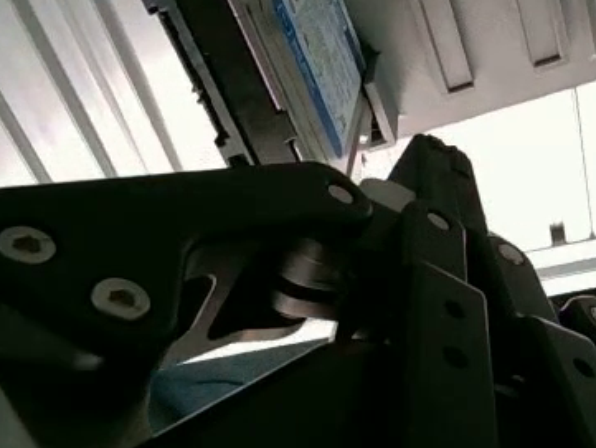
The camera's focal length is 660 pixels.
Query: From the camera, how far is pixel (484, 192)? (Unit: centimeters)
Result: Around 35.7 cm.
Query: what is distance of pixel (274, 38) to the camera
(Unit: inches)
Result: Somewhere near 7.5 in.
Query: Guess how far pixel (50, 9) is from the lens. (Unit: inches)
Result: 13.4 in, roughly.
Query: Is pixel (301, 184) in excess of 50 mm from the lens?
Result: Yes.
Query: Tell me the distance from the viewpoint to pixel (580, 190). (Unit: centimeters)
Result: Estimated at 34.8 cm.
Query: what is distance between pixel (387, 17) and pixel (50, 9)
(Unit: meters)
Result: Close to 0.167 m.
